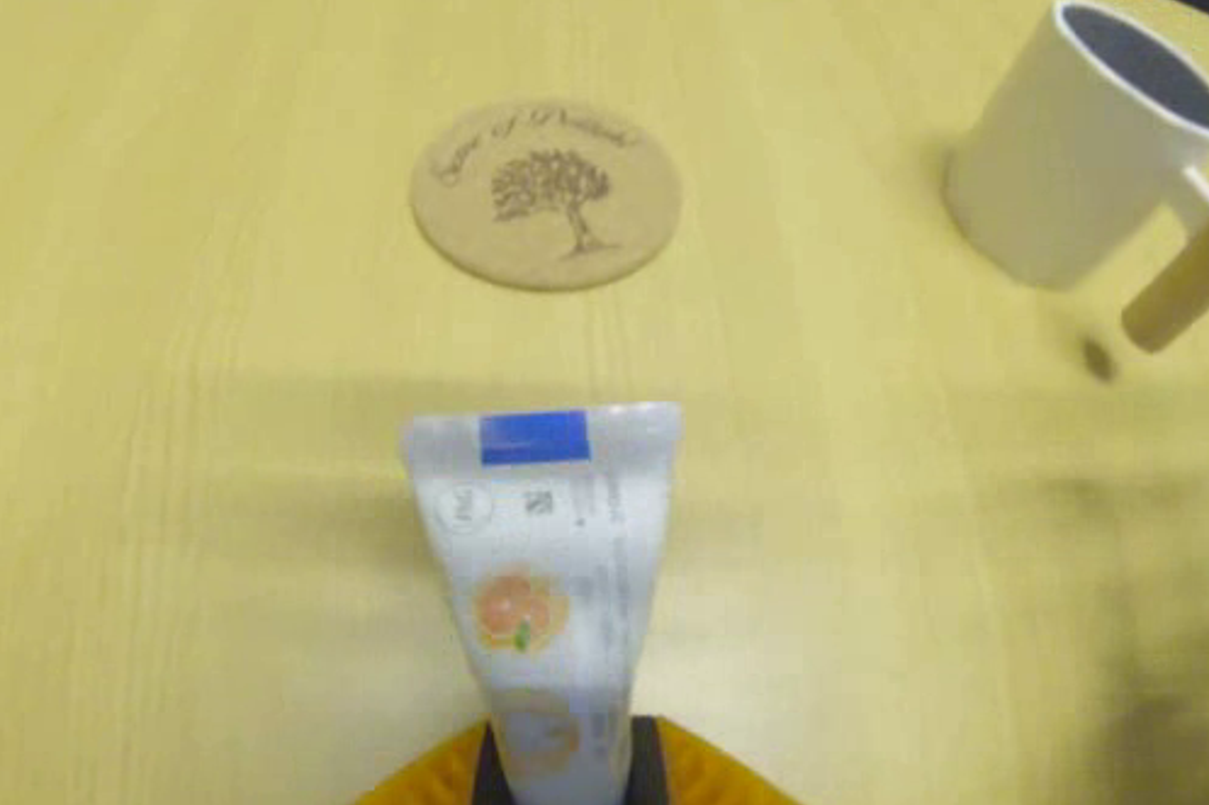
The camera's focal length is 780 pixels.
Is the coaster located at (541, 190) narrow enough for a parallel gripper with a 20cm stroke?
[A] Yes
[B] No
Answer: [A]
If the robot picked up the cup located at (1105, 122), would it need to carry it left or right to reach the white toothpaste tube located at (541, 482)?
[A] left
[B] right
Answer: [A]
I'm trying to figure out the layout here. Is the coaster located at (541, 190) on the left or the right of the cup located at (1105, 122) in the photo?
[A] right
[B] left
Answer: [B]
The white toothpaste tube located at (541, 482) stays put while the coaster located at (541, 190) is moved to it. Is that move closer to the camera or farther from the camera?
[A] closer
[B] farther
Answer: [A]
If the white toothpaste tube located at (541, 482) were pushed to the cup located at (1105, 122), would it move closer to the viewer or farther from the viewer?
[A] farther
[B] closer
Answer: [A]
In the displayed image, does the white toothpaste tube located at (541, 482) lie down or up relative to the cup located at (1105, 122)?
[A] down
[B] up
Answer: [A]
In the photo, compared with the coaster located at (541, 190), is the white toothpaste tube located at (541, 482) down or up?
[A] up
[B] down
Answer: [B]
